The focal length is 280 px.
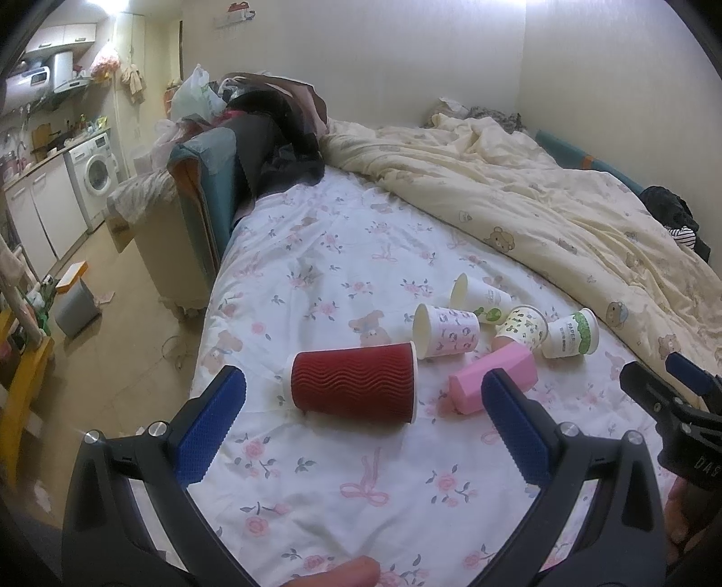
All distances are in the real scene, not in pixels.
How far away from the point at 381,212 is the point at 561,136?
1.313 m

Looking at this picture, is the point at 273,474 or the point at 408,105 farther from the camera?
the point at 408,105

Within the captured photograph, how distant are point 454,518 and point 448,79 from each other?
183.1 cm

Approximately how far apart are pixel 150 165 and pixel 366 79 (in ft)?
3.930

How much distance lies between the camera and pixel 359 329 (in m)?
0.374

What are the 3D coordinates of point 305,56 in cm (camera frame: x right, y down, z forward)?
(-30.9, -125.9, 108.5)

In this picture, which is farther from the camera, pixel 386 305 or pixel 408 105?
pixel 408 105

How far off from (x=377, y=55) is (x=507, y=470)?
174.6 centimetres

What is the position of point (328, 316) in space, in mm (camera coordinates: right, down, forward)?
(-48, 38, 385)

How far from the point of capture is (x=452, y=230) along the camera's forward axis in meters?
0.595

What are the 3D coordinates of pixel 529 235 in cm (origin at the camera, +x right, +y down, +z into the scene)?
(33.5, -10.9, 48.0)

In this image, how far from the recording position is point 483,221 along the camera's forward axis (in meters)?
0.534

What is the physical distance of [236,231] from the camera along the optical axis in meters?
0.502

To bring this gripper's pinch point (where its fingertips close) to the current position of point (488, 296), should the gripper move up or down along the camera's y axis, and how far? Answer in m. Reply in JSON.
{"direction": "up", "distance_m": 0.024}

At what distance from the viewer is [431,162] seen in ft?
2.388

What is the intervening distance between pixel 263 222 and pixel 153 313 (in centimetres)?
85.3

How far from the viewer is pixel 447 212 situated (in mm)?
592

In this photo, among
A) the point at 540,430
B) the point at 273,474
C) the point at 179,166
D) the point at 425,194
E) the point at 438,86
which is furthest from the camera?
the point at 438,86

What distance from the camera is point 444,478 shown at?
0.747ft

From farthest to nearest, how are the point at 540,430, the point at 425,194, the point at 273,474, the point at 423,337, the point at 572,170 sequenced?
1. the point at 572,170
2. the point at 425,194
3. the point at 423,337
4. the point at 273,474
5. the point at 540,430

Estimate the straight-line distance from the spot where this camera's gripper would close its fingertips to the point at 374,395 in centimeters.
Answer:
12.4

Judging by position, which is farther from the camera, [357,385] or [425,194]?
[425,194]

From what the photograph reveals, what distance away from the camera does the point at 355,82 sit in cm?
122.0

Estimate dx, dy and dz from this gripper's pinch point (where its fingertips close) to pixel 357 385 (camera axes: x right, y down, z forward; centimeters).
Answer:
(-0.5, 5.3, 11.2)

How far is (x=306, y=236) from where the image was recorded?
1.703ft

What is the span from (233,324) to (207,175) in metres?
0.264

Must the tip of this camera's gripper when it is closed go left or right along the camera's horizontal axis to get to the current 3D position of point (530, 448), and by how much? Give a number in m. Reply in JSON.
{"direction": "right", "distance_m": 0.053}
